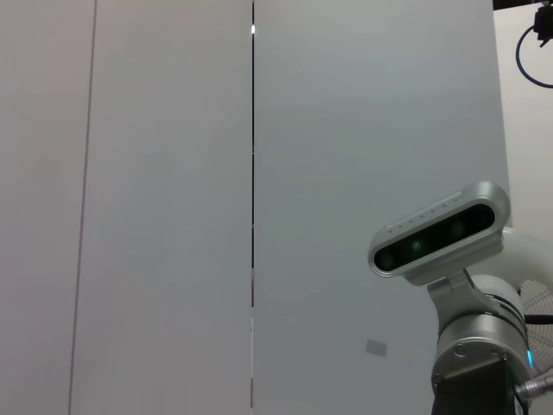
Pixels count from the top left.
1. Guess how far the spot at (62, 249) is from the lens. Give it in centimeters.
I'd say 51.2 cm.
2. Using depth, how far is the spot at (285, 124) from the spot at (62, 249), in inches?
Somewhere around 21.1 in.
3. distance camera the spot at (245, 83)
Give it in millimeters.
The spot at (245, 83) sits about 978 mm away.
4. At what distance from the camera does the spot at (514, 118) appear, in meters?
The camera is 1.816 m from the spot at (514, 118).
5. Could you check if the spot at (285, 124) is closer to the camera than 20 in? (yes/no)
No
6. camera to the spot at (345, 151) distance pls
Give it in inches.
Its depth is about 35.5 in.
